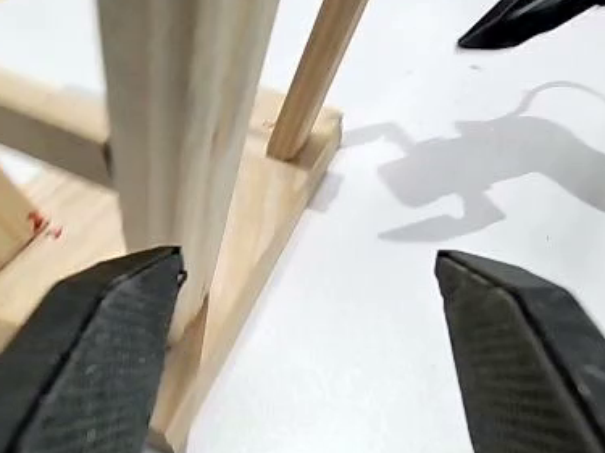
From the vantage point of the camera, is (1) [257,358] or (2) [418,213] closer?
(1) [257,358]

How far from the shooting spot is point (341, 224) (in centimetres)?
30.8

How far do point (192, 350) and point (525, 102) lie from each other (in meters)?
0.364

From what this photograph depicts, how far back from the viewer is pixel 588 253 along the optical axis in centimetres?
30.8

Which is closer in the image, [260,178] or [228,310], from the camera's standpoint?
[228,310]

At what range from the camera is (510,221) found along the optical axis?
1.061ft

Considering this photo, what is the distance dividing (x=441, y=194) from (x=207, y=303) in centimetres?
18.9

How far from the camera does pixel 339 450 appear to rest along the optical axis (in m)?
0.209

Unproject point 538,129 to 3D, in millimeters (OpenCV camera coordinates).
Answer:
(193, -79, 402)

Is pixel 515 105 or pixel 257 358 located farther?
pixel 515 105

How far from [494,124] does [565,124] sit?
6.4cm

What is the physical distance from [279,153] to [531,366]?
254 millimetres

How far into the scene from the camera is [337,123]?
337 millimetres

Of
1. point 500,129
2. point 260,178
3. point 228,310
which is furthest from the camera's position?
point 500,129

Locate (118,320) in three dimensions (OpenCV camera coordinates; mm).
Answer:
(-27, 14, 72)

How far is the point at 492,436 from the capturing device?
7.2 centimetres

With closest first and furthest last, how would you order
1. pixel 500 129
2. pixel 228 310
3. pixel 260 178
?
1. pixel 228 310
2. pixel 260 178
3. pixel 500 129

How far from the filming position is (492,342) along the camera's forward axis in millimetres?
73

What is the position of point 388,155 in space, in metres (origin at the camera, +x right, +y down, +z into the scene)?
(0.063, -0.052, 0.361)

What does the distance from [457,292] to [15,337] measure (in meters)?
0.071

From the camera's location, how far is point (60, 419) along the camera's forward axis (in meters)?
0.056

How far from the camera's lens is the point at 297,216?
29.9 cm

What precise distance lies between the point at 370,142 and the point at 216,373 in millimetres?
215
